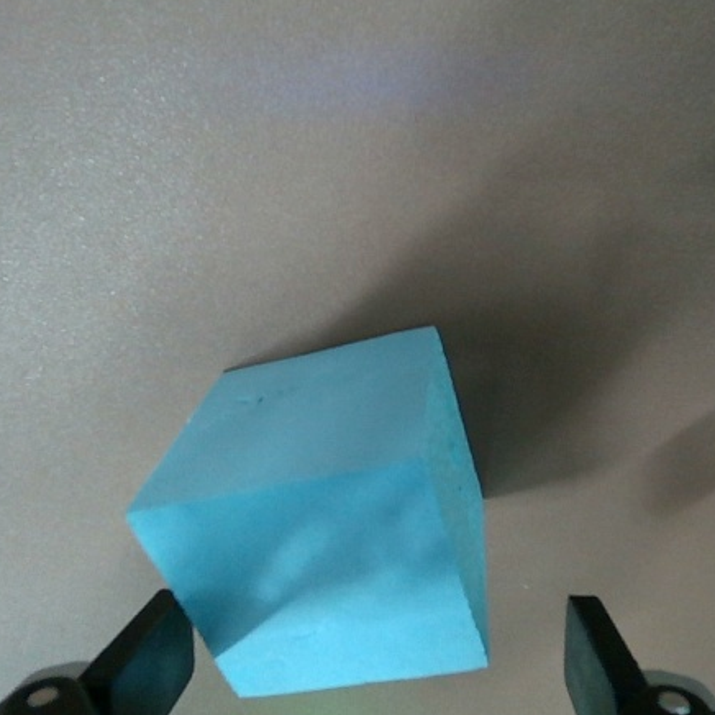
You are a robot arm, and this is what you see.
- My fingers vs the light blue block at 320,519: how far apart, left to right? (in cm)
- Maybe 0.8cm to the left.
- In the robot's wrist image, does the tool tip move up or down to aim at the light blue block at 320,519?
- In the picture, up.
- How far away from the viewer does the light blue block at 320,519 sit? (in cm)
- Roughly 12.0cm.
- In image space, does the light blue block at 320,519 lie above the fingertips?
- Yes.
